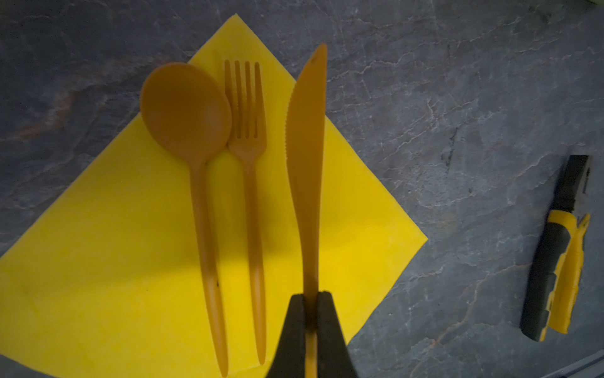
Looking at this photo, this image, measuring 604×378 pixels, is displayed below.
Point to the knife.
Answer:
[305,157]

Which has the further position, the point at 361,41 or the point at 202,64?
the point at 361,41

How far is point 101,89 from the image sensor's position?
0.354 ft

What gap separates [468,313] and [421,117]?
7.05 inches

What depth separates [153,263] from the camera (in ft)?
0.400

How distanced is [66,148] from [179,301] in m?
0.096

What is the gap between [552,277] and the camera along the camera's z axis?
0.666 feet

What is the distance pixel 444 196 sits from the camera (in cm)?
17.6

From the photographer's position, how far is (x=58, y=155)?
0.107 m

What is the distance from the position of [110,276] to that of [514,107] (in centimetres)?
31.6

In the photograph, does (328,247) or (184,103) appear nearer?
(184,103)

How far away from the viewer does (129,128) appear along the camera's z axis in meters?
0.112

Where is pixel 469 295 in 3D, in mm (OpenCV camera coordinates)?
(152, 95, 198)

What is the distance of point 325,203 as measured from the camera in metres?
0.147

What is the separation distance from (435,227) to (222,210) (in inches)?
6.53

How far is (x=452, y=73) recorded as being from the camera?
0.163m

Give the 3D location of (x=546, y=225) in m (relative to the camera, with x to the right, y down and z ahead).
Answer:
(0.241, 0.037, 0.212)

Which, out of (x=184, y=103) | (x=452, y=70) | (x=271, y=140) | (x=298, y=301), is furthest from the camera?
(x=452, y=70)
